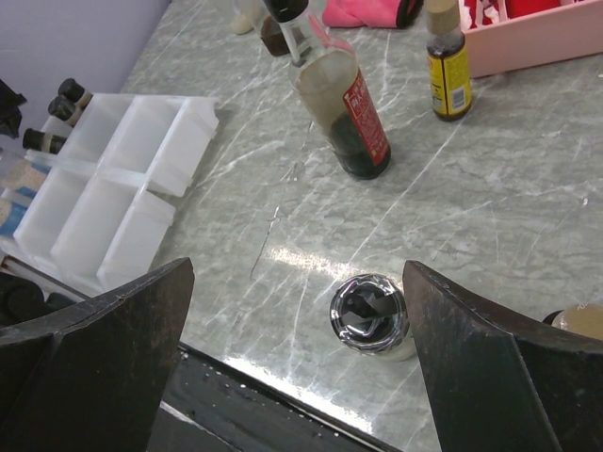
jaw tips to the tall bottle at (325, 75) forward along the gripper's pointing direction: 224 mm.
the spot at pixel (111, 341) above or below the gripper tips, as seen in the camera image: Below.
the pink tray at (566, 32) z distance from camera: 380 mm.
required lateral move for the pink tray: Right.
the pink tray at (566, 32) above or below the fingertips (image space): Above.
